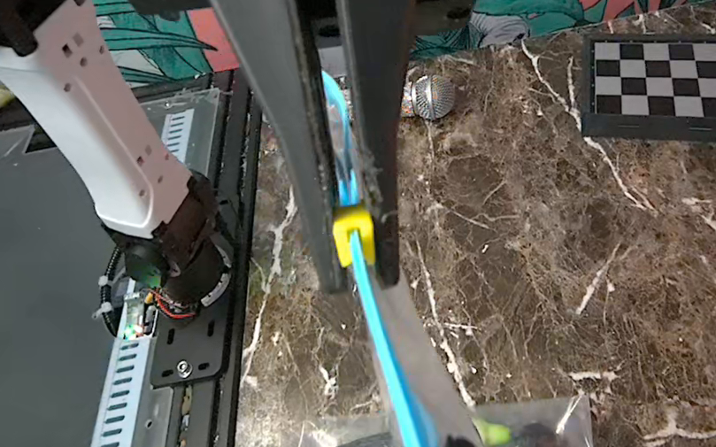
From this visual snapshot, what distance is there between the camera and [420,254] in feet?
2.033

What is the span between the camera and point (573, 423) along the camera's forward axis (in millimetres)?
484

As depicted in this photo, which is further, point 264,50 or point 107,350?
point 107,350

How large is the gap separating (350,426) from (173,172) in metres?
0.253

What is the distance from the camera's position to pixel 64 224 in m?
0.753

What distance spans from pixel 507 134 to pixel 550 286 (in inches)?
7.26

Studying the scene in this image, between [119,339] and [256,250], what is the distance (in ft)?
0.496

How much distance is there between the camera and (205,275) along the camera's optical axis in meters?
0.616

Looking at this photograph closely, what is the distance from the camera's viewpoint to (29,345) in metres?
0.675

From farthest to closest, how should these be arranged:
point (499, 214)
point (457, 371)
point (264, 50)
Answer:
point (499, 214)
point (457, 371)
point (264, 50)

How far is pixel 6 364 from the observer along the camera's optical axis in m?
0.670

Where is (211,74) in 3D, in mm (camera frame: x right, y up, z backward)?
(-200, 198, -844)

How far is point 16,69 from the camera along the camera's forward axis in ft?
1.276

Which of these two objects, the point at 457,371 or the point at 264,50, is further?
the point at 457,371

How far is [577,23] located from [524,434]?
55.1 centimetres

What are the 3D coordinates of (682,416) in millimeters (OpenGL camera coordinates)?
(268, -145, -484)

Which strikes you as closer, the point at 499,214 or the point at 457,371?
the point at 457,371

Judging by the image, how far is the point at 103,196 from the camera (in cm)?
50.4

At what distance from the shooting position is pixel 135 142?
1.592ft

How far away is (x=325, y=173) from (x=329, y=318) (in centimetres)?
48.6

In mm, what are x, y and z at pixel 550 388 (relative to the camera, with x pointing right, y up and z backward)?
(169, -130, -523)

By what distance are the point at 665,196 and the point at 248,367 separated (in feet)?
1.451

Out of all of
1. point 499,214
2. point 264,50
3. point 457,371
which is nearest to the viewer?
point 264,50
